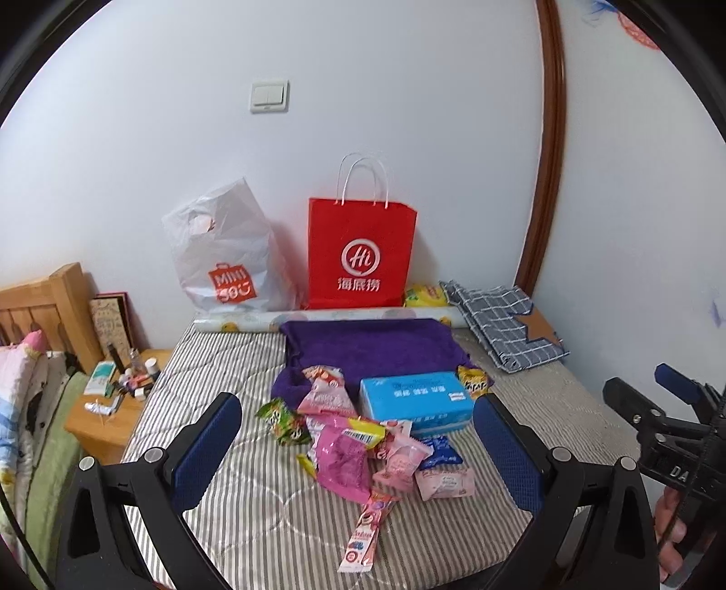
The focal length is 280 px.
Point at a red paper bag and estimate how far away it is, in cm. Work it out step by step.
Location: (359, 242)
Edges: (308, 240), (413, 240)
Size in the image = 413 - 308 = 105 px
True size ~ 22.9 cm
Depth = focal length * true size / size in the image = 280 * 22.9 / 105 = 61.1 cm
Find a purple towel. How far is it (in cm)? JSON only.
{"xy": [364, 347], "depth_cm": 56.5}
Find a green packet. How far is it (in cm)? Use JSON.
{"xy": [288, 429], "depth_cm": 33.5}
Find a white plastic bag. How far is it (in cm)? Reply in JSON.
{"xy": [228, 259], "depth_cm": 50.6}
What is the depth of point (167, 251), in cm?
60.5
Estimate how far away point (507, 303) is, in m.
0.71
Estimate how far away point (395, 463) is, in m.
0.30
